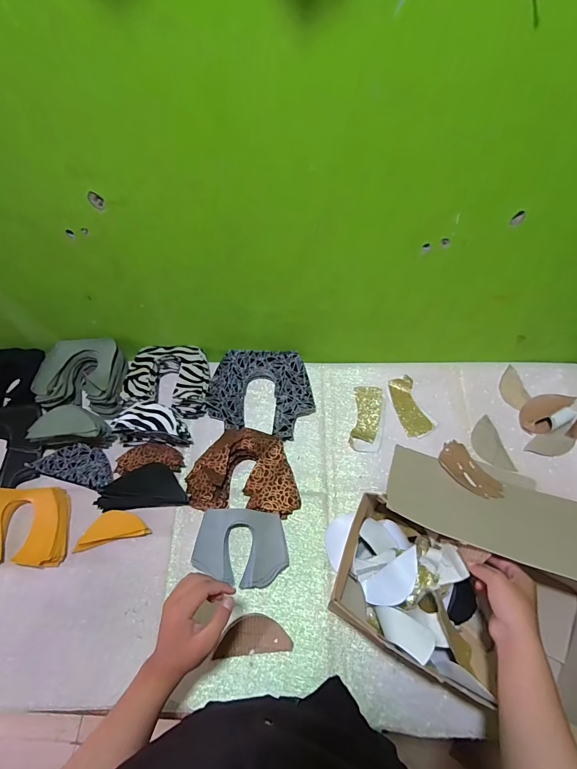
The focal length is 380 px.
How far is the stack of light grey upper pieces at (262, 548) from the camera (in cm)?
59.8
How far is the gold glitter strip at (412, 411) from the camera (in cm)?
71.1
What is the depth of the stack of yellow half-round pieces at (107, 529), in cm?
62.0
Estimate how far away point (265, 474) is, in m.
0.63
